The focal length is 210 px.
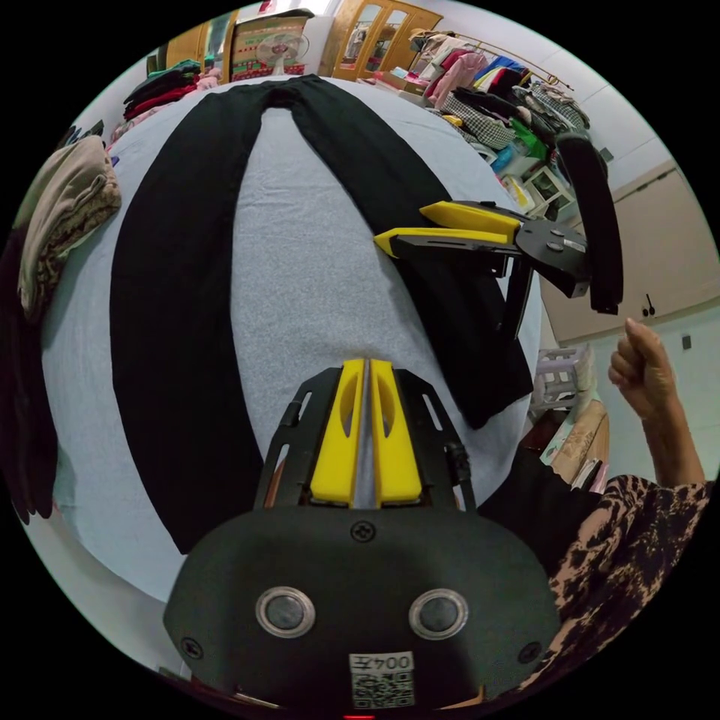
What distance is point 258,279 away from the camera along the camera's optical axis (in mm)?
108

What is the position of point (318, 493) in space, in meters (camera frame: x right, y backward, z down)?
(-0.014, -0.061, 0.041)

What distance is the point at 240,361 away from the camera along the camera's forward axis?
11.1 centimetres

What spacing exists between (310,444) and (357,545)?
0.040 metres

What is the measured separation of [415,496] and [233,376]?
0.363 ft

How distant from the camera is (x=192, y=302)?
0.095 m

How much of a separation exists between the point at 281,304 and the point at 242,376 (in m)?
0.047

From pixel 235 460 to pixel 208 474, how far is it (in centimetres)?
2.1

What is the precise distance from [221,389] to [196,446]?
1.51 inches

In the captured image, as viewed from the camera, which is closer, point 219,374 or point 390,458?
point 390,458

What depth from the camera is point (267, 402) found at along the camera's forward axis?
0.380 feet

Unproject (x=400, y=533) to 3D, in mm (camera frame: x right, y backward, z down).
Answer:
(10, -45, 44)

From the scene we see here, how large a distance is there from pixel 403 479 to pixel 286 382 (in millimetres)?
85

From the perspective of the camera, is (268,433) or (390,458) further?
(268,433)

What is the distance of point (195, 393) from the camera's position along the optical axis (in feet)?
0.318

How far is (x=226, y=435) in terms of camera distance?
10.4cm

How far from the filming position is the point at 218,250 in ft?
0.320

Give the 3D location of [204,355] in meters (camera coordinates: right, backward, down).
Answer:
(-0.090, -0.100, -0.007)

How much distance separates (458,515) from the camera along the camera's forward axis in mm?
48

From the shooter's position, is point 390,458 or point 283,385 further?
point 283,385

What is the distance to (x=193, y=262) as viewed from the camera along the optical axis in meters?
0.092
